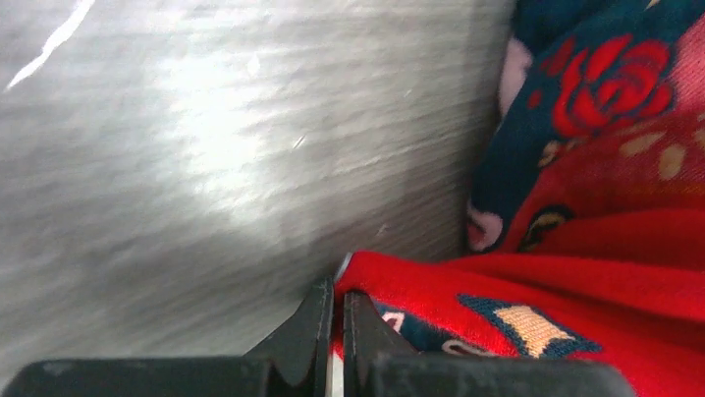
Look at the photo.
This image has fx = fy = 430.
To line the gripper up with the pillowcase seen at (x=614, y=295), it needs to move 7.5 centimeters to the right.
The pillowcase seen at (x=614, y=295) is at a depth of 11.2 centimeters.
